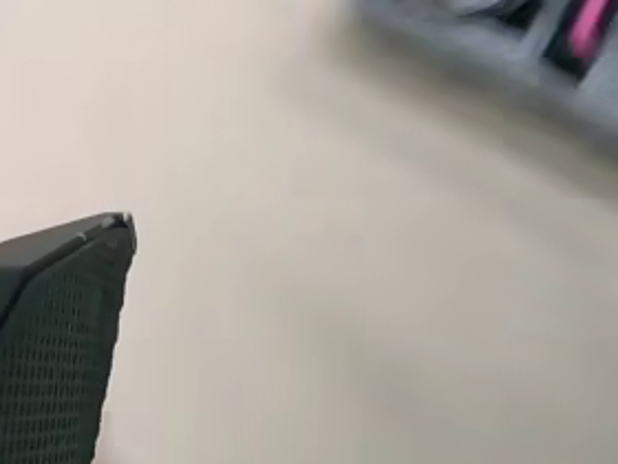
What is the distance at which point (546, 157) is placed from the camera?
0.218m

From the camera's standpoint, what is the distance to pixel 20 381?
0.072 meters

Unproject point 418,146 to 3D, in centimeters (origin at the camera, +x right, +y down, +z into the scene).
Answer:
(2.8, -2.2, 22.4)

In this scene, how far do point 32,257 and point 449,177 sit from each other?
5.92 inches

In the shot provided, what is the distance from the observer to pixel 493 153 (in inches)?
8.68

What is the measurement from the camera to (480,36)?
0.740 feet

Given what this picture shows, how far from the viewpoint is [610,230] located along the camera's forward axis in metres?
0.205

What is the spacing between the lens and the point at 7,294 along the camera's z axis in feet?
0.240

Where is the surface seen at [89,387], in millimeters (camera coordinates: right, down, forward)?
(-22, 15, 89)

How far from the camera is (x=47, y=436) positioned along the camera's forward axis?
77mm

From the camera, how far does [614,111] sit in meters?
0.211

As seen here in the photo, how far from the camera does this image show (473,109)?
0.229 metres

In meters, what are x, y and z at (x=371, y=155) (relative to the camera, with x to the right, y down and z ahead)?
(0.016, -0.020, 0.223)
